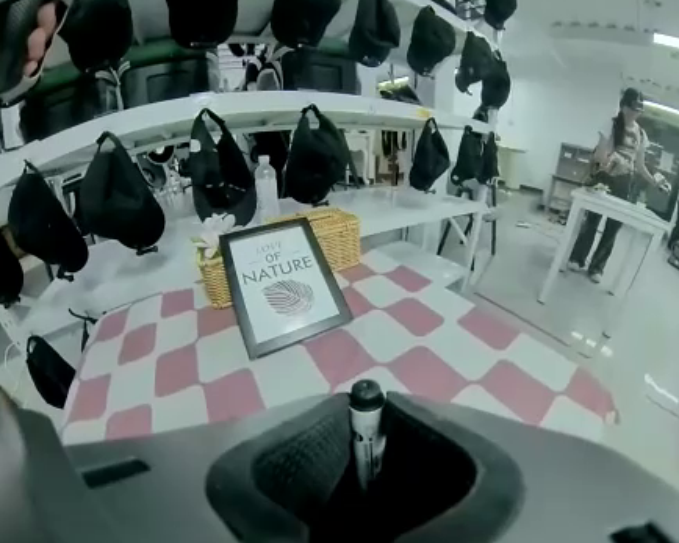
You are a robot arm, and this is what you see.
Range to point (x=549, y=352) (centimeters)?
23.8 cm
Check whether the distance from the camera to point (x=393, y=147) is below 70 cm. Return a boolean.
False
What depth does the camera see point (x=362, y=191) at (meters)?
1.327 m
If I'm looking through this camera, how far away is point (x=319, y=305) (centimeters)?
34.1 cm
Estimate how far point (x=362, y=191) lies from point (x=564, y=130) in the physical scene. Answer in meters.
3.977 m
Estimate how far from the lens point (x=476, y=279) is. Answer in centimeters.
159.9 cm
